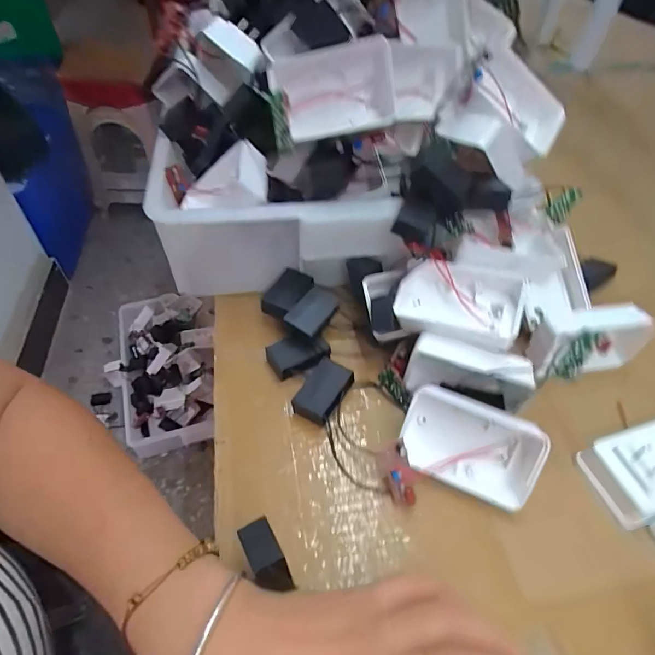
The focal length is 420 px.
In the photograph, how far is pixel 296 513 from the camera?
0.928 feet

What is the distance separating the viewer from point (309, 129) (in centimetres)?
32.1

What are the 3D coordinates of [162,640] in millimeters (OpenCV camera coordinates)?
(-72, 137, 185)

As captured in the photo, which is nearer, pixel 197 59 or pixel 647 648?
pixel 647 648

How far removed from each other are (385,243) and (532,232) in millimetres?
132

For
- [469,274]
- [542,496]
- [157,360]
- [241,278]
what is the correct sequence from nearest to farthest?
1. [542,496]
2. [469,274]
3. [241,278]
4. [157,360]

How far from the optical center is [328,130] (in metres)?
0.316

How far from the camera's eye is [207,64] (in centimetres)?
42.8

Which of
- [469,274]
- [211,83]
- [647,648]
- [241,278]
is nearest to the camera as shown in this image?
[647,648]

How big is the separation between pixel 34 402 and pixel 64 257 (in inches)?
59.85

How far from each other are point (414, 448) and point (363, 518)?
0.212 feet

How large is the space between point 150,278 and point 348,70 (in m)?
1.456

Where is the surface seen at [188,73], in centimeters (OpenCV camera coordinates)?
(-13.4, -24.5, 40.9)

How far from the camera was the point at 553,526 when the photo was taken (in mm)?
287

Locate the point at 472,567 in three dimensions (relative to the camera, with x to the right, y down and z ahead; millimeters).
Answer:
(91, 151, 267)

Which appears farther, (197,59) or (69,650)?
(197,59)

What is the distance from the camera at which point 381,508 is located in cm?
28.7

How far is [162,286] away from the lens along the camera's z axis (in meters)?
1.552

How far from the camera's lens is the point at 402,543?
273mm

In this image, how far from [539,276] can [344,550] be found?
0.256 meters

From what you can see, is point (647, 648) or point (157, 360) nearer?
point (647, 648)

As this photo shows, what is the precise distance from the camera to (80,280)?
1.578 m

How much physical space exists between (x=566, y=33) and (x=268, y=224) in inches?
43.65
